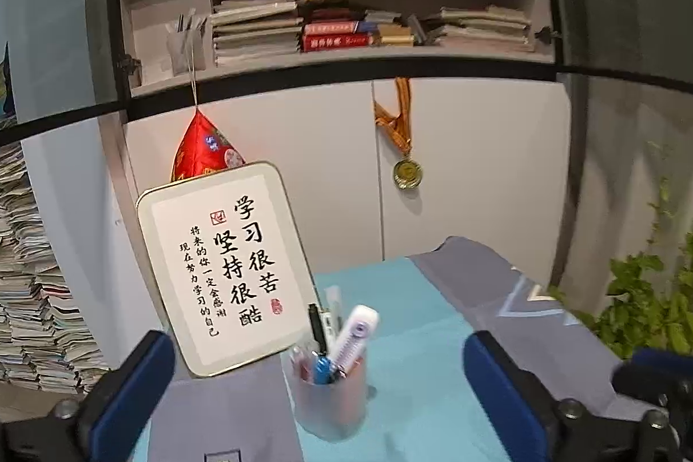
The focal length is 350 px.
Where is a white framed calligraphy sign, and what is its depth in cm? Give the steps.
Pixel: (227, 257)
Edges: (202, 176), (258, 359)
Apparent span = √((258 − 202)² + (359 − 176)²) = 191 px
Real span ≈ 24.1 cm
Distance = focal length × real span / apparent span = 350 × 24.1 / 191 = 44.2 cm
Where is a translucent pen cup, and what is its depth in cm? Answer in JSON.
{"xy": [329, 411], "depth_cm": 28.4}
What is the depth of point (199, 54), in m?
0.64
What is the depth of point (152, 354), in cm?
9.1
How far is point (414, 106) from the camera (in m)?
0.67
